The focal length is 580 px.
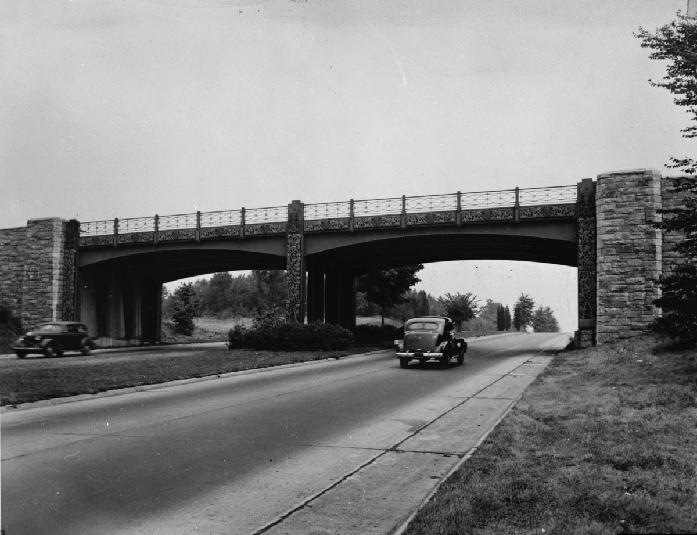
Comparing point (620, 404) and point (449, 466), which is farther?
point (620, 404)

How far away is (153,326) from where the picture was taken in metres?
45.8

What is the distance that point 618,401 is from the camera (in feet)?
35.9

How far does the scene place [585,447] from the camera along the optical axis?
7.36m

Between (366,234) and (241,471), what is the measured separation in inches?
1043

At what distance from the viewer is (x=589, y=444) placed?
752cm

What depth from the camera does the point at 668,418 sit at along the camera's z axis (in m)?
9.12

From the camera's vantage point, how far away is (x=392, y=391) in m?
14.4

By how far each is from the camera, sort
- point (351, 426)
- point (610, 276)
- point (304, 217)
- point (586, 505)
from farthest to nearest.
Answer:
point (304, 217) > point (610, 276) > point (351, 426) > point (586, 505)

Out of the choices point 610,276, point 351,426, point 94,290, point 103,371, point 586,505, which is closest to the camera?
point 586,505

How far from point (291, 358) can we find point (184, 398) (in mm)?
10882

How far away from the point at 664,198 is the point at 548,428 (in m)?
21.9

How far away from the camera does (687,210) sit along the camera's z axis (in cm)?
1508

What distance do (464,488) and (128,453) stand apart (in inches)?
170

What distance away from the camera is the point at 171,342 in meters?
46.7

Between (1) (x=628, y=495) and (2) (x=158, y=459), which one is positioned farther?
(2) (x=158, y=459)

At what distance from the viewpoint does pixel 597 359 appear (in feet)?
67.5

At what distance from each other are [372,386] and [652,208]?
1804 cm

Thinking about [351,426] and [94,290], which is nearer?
[351,426]

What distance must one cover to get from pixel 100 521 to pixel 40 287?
38258mm

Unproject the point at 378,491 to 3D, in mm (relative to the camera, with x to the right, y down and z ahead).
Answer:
(307, 2294, 5996)

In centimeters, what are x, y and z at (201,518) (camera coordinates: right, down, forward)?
(-128, 219, 511)

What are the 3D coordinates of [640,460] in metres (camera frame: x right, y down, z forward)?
(3.28, 2.17, 6.57)
